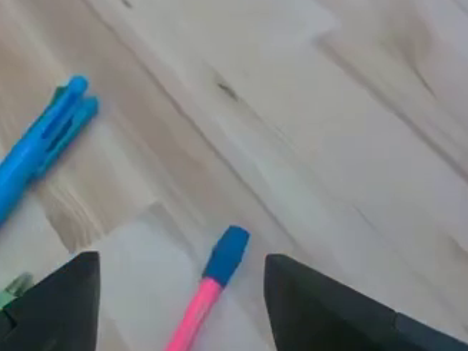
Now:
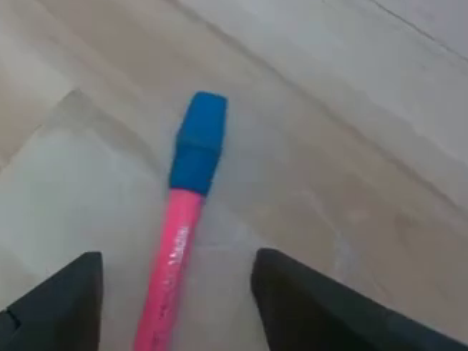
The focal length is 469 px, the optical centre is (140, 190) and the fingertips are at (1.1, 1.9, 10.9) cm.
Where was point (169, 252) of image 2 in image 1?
[192, 317]
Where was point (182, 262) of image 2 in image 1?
[199, 325]
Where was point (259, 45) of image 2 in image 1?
[274, 208]
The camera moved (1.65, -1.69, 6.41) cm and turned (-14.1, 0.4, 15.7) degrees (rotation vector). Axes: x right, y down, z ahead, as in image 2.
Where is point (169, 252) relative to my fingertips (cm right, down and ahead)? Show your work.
Same point in image 1: (192, 317)
Lens distortion: small
With the camera's turn undone = (192, 317) rotated by (14.1, -0.4, -15.7) degrees = (203, 182)
Parallax in y = 182 − 252 = -70 px
Pixels from centre = 182 − 190 = -8 px
Depth = (focal length × move down − pixels from centre × move ahead) / parallax = (469 × (-1.69) − (-8) × 6.41) / (-70) = (-792.61 − (-51.28)) / (-70) = -741.33 / (-70) = 10.6 cm
Right of the camera = (x − centre x) × depth / focal length = (169 − 140) × 10.6 / 469 = 0.7 cm
Down from the camera = (y − centre y) × depth / focal length = (252 − 190) × 10.6 / 469 = 1.4 cm
Offset = (right, down, depth) − fingertips = (0.7, 1.4, 10.6) − (1.1, 1.9, 10.9) = (-0.4, -0.5, -0.3) cm
Between the fingers? yes
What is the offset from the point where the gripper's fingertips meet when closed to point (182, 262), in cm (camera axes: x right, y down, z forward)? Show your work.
Same point in image 1: (199, 325)
Lens distortion: small
With the camera's turn undone = (199, 325) rotated by (14.1, -0.4, -15.7) degrees = (211, 188)
Parallax in y = 188 − 262 = -74 px
Pixels from centre = 188 − 190 = -2 px
Depth = (focal length × move down − pixels from centre × move ahead) / parallax = (469 × (-1.69) − (-2) × 6.41) / (-74) = (-792.61 − (-12.82)) / (-74) = -779.79 / (-74) = 10.5 cm
Right of the camera = (x − centre x) × depth / focal length = (182 − 140) × 10.5 / 469 = 0.9 cm
Down from the camera = (y − centre y) × depth / focal length = (262 − 190) × 10.5 / 469 = 1.6 cm
Offset = (right, down, depth) − fingertips = (0.9, 1.6, 10.5) − (1.1, 1.9, 10.9) = (-0.2, -0.3, -0.4) cm
Between the fingers? yes
